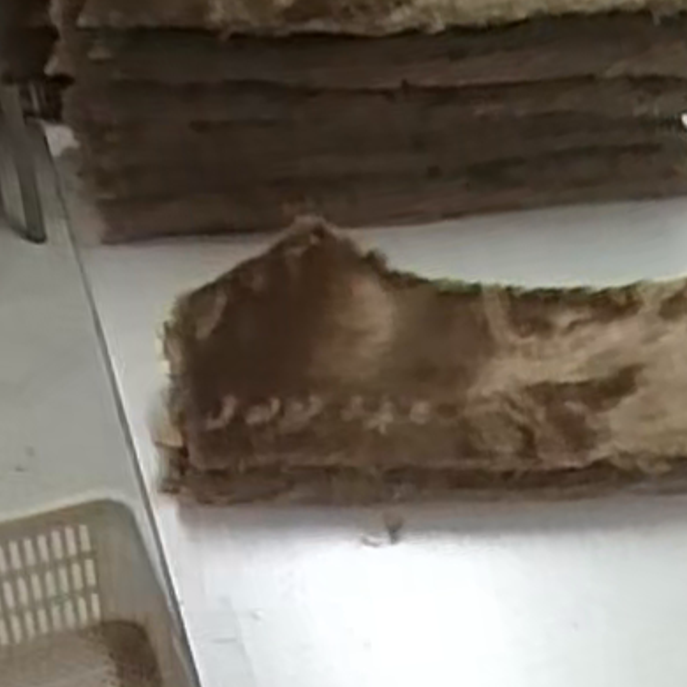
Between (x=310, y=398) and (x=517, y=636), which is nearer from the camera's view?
(x=517, y=636)

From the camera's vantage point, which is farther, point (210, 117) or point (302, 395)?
point (210, 117)

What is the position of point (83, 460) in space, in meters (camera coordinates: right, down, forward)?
(-0.315, 0.144, 1.553)

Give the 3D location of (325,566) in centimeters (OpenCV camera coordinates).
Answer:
(-0.7, 8.9, 49.3)

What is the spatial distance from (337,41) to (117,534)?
77.0cm

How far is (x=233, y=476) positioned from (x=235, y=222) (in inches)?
7.59

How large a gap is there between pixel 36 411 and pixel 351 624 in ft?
4.014

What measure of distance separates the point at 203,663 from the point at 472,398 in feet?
0.514

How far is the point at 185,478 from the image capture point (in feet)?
1.662

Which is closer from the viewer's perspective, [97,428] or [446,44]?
[446,44]

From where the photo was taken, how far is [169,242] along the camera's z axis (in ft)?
2.162

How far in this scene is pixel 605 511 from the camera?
0.509 metres

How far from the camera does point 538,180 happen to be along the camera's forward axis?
0.709 metres

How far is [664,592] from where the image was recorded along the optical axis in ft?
1.555

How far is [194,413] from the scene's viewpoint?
20.28 inches

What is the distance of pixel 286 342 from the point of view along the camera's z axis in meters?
0.538

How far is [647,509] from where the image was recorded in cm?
50.8

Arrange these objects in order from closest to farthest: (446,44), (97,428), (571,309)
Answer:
(571,309), (446,44), (97,428)

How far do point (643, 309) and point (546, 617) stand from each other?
0.172 meters

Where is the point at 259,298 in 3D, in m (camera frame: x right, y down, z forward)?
(-0.036, -0.019, 0.549)

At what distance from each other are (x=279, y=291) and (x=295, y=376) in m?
0.043

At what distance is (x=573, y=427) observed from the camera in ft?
1.685

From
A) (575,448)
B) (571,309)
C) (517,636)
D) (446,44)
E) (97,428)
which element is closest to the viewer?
(517,636)
